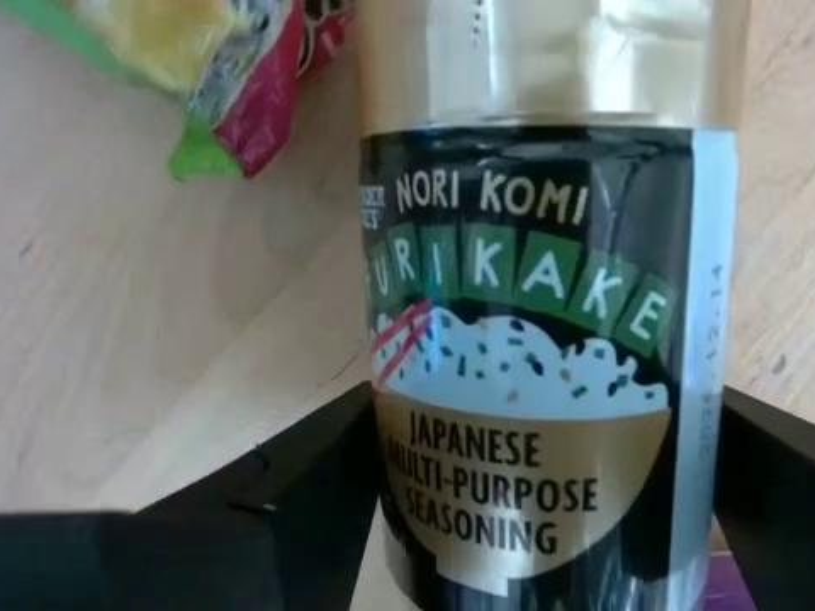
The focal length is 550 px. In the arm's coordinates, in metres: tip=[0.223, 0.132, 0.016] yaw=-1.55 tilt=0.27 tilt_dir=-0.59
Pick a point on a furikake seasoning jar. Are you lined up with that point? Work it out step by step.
Furikake seasoning jar: at (535, 323)
Where the gripper would land: (535, 402)
Offset right in the picture ≈ -0.011 m
Offset up in the picture ≈ 0.022 m
Picture right, in the arm's axes = (cos(yaw), sin(yaw)) = (cos(-1.55), sin(-1.55)) = (0.021, -1.000)
Picture up, in the arm's axes = (-sin(yaw), cos(yaw)) = (1.000, 0.021)
Move = offset right × picture right + offset up × picture up = -0.011 × (0.021, -1.000) + 0.022 × (1.000, 0.021) = (0.022, 0.011) m
Goal = tip + move = (0.223, 0.132) + (0.022, 0.011) = (0.245, 0.143) m
Distance to move = √(0.022² + 0.011²) = 0.025 m
Lined up (within 0.02 m)? 0.025 ≥ 0.02, so no
